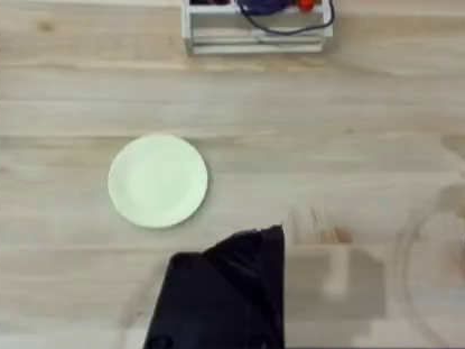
**Teleop here, how wide is the plate at column 159, row 172 so I can set the jaws?**
around 11.7 centimeters

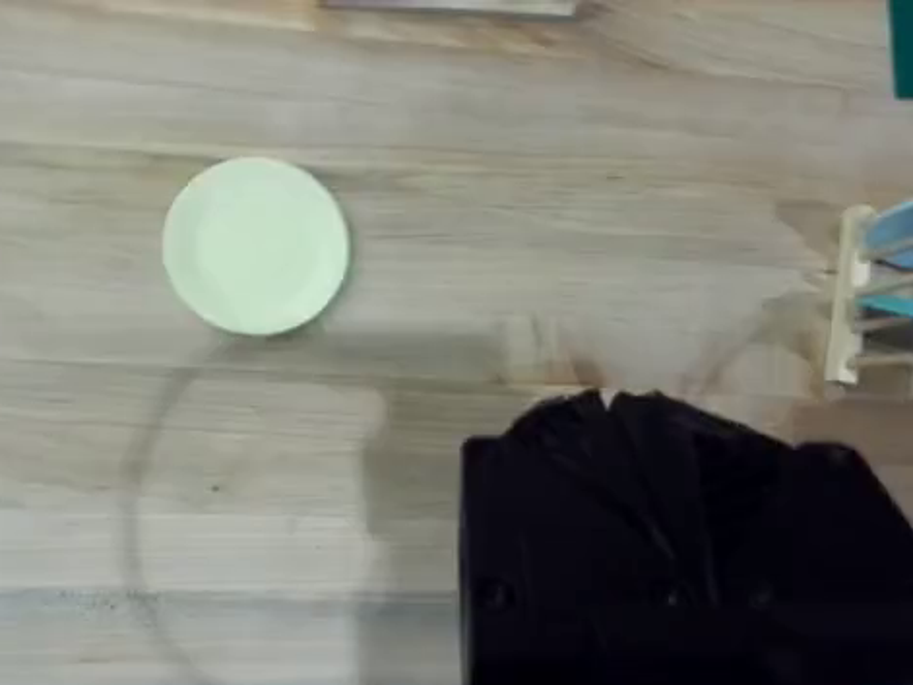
**Teleop here, how wide is the cream-green plate so I can set the jaws?**
around 11.6 centimeters

